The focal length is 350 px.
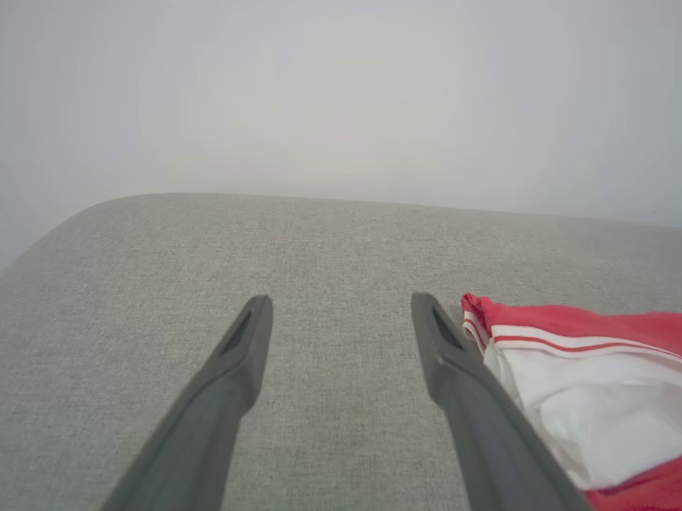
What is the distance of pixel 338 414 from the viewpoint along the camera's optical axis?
0.185m

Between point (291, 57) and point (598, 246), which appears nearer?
point (598, 246)

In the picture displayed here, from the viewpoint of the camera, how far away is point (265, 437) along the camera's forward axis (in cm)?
17.5

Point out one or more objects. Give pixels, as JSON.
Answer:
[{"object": "garment", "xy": [642, 399]}]

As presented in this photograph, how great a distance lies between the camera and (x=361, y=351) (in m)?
0.215

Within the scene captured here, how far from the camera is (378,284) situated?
0.263 m

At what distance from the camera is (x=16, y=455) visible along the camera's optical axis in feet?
0.541

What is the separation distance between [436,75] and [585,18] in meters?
0.206

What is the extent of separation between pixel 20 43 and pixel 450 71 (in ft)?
1.916

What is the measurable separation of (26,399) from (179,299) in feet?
0.319

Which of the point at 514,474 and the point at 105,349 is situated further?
the point at 105,349

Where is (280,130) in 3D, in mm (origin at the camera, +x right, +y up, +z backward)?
(-91, 190, -515)

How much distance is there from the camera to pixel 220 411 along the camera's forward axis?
69mm

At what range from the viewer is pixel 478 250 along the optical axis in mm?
295

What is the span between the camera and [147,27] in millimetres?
432

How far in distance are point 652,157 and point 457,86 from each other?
1.233ft

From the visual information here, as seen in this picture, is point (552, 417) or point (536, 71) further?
point (536, 71)

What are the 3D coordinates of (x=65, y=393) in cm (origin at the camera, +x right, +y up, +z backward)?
(-15.3, -7.7, -19.2)
